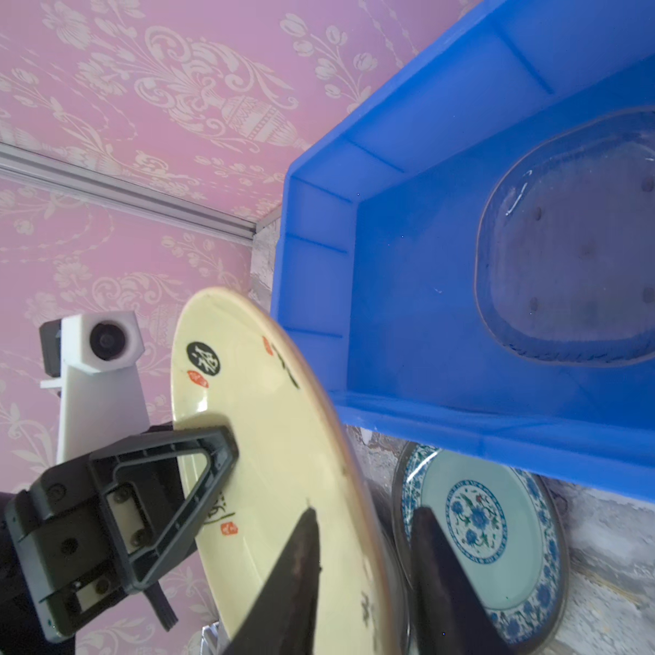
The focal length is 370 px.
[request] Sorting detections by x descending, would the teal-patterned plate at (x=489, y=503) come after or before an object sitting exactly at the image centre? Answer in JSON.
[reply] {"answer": "before"}
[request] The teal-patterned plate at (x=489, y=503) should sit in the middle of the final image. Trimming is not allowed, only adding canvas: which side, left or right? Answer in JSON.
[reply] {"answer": "right"}
